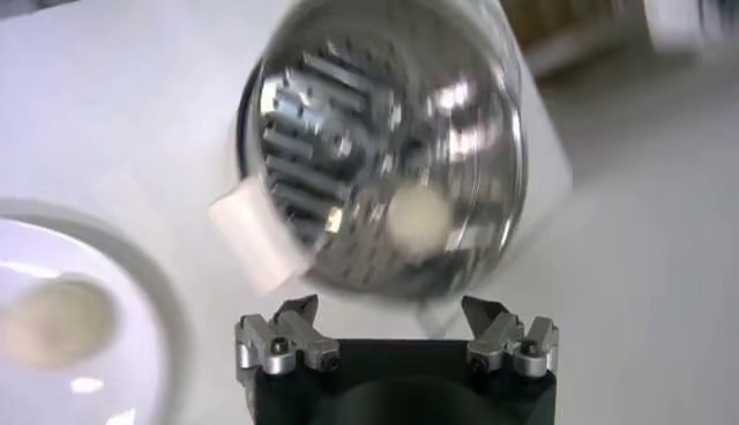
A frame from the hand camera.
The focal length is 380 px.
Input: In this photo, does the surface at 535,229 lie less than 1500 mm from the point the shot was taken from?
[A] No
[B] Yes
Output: [B]
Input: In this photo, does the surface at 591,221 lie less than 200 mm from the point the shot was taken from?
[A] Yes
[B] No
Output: [B]
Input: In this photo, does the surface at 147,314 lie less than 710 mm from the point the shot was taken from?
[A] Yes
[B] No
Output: [A]
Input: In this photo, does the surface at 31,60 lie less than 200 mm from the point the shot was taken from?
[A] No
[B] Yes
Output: [A]
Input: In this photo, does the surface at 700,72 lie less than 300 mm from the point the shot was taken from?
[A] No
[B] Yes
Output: [A]
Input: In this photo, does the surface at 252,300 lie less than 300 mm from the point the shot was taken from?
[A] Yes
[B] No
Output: [B]
